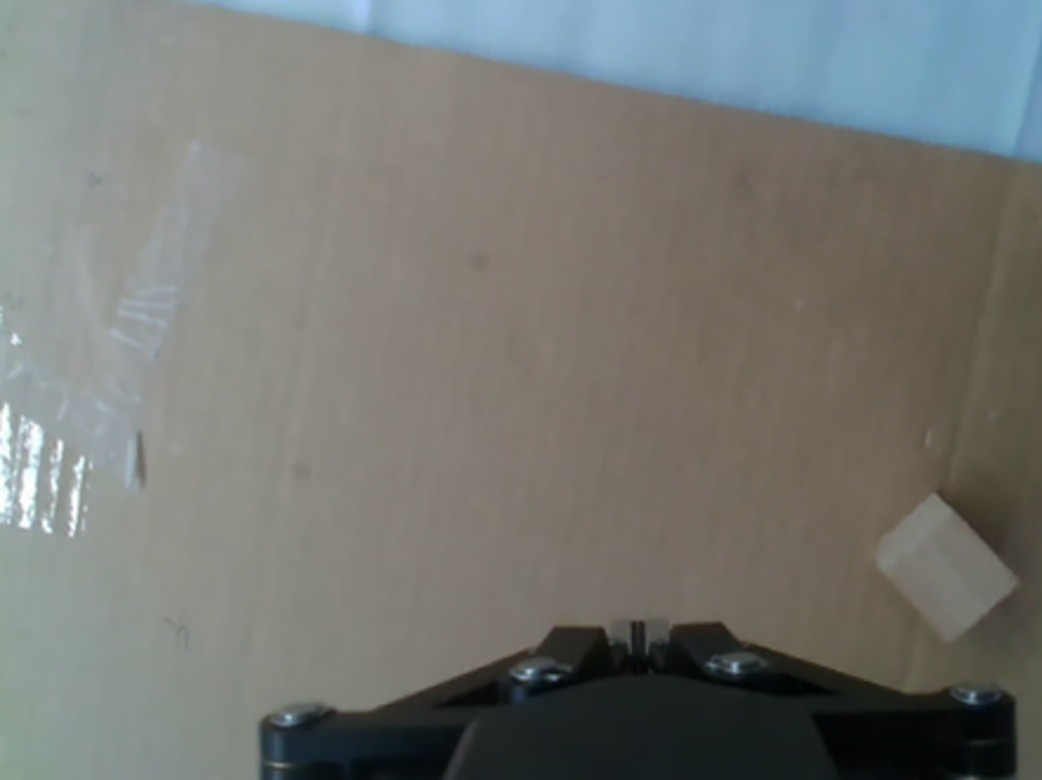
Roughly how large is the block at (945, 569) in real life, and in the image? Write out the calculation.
Physical size: about 3.7 cm
Opposite edges: (901, 521), (985, 613)
Apparent size = sqrt((985 - 901)^2 + (613 - 521)^2) = 125 px
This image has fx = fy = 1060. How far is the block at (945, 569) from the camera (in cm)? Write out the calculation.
Depth = focal length * physical size / apparent size = 1060 * 3.7 / 125 = 31.4 cm
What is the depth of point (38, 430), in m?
0.363
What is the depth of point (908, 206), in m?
0.346
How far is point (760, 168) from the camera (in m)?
0.347
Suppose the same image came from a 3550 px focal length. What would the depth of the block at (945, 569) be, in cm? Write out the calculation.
Depth = focal length * physical size / apparent size = 3550 * 3.7 / 125 = 105.1 cm
